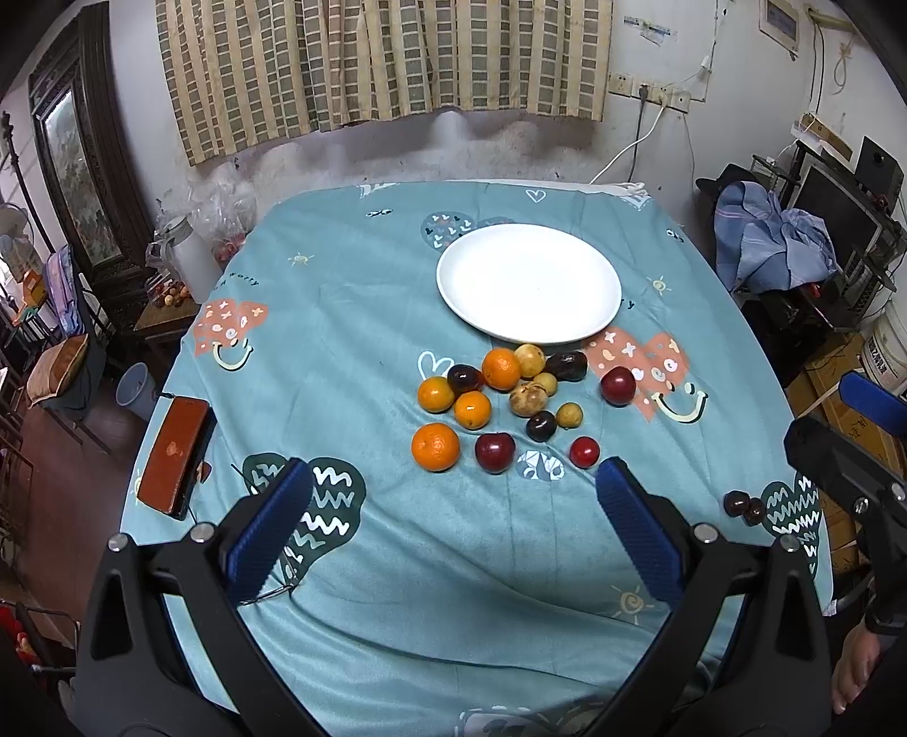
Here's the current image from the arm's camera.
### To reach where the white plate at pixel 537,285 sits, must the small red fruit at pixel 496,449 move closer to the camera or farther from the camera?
Farther.

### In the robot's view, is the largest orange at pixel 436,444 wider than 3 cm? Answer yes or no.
Yes.

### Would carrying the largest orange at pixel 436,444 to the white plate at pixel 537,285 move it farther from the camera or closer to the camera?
Farther.

